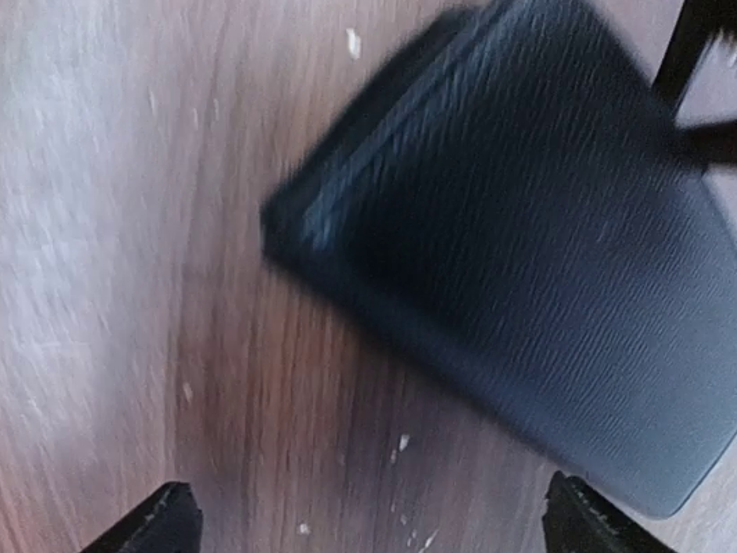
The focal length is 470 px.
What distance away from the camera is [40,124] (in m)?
0.10

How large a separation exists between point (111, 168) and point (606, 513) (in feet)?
0.44

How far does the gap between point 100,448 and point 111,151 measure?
0.08 metres

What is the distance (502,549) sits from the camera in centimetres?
17.0

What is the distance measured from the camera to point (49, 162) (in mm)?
99

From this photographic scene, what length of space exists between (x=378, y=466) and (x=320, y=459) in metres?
0.02

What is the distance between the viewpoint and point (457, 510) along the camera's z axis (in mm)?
158

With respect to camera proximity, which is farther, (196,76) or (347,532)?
(347,532)

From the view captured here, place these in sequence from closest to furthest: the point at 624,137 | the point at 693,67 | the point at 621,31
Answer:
the point at 693,67 → the point at 624,137 → the point at 621,31

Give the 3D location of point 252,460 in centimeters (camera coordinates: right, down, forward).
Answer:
(-3.4, 5.5, 13.0)

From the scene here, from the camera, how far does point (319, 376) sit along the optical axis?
13.2 cm

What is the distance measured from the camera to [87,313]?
10.9 cm

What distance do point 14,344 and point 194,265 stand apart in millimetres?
58

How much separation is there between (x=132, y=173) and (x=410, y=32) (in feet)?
0.29

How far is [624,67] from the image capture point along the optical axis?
124 mm

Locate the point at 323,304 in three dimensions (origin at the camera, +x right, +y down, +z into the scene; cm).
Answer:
(-1.2, 0.8, 12.9)

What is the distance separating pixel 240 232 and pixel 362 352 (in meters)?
0.05

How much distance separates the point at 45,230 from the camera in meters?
0.10

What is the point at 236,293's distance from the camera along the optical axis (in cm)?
12.1

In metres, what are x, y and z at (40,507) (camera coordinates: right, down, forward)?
(-0.102, 0.073, 0.110)

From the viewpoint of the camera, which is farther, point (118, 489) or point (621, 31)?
point (621, 31)

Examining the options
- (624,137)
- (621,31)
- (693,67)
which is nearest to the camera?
(693,67)

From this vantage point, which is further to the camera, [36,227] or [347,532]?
[347,532]
